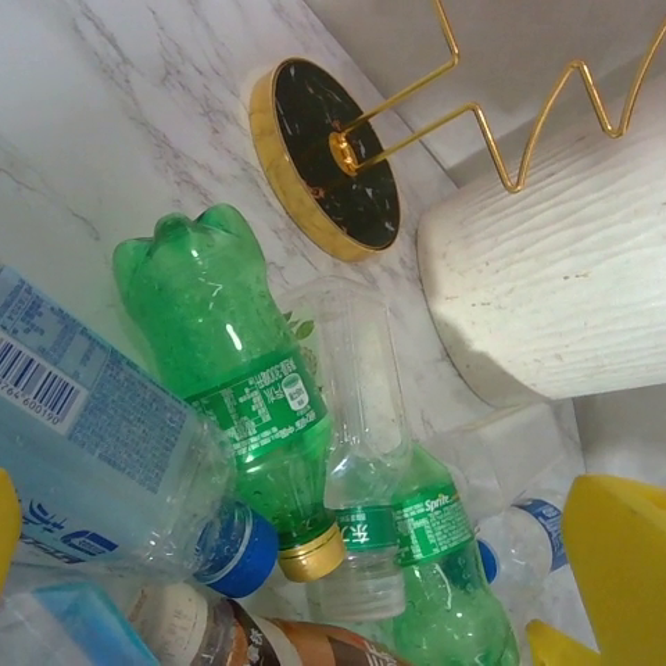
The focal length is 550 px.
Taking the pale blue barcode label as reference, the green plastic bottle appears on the right side in the photo.
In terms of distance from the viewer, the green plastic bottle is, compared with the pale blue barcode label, farther.
